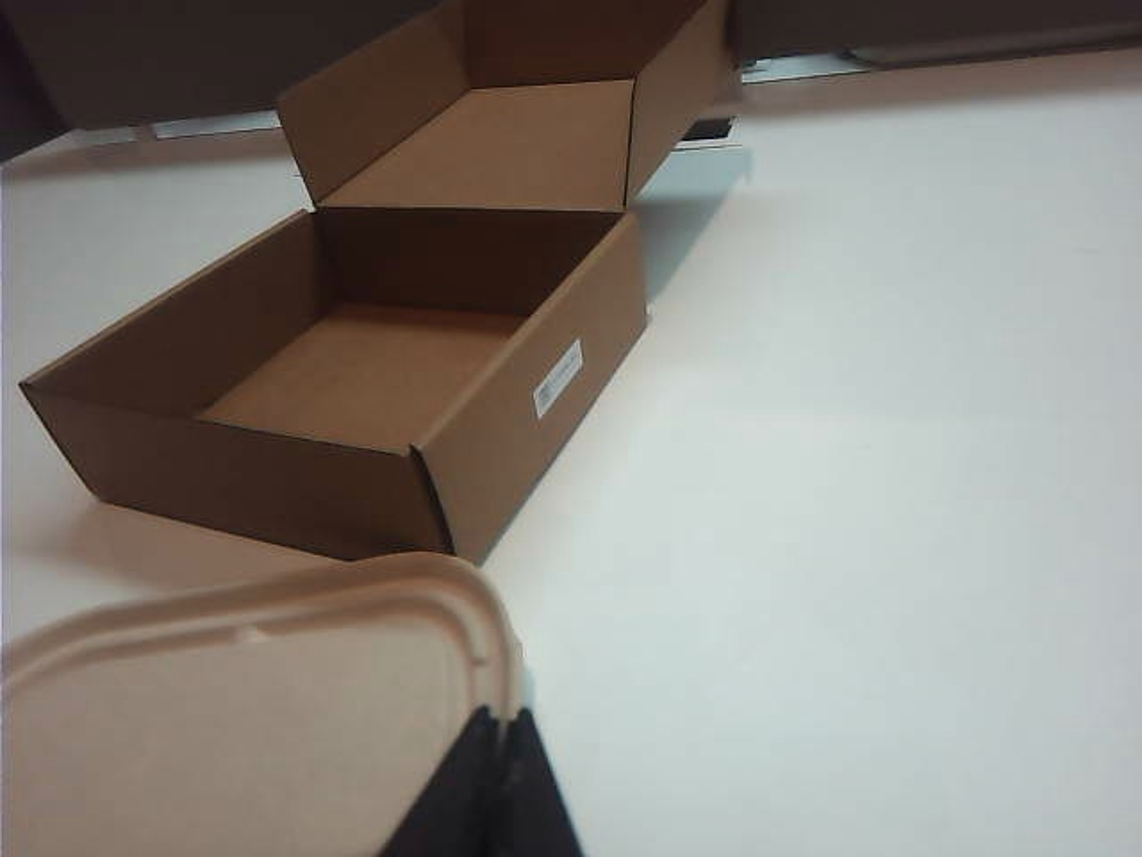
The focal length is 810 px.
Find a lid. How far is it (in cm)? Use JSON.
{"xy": [489, 102], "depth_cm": 54.6}
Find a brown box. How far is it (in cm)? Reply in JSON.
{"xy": [363, 384], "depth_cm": 41.5}
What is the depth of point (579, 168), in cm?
43.4
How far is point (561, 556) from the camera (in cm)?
29.7
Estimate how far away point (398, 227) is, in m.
0.45
